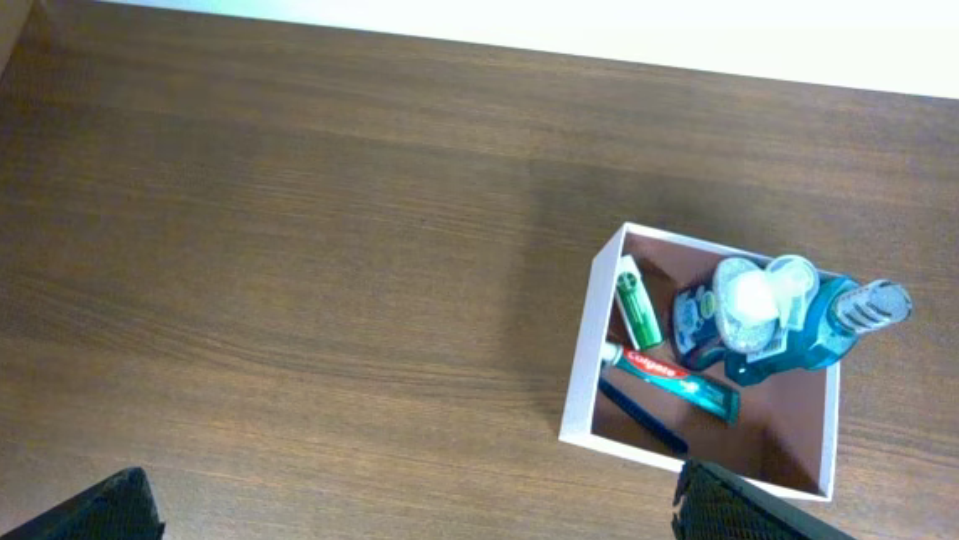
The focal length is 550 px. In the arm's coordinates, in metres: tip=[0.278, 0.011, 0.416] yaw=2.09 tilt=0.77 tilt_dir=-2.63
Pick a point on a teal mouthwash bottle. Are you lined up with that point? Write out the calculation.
Teal mouthwash bottle: pixel (852, 309)
Spot straight below the gripper: (422, 481)
Error right in the image ≈ 0.302 m
Error up in the image ≈ 0.117 m
Image right, in the arm's axes = (cos(yaw), sin(yaw)) = (cos(2.09), sin(2.09)) = (-0.496, 0.868)
Image up, in the arm's axes = (-sin(yaw), cos(yaw)) = (-0.868, -0.496)
Move = error right × image right + error up × image up = 0.302 × (-0.496, 0.868) + 0.117 × (-0.868, -0.496) = (-0.251, 0.204) m
New position = tip + move = (0.278, 0.011) + (-0.251, 0.204) = (0.027, 0.215) m
Distance to move = √((-0.251)² + 0.204²) = 0.323 m
Lined up (within 0.02 m)? 0.323 ≥ 0.02, so no
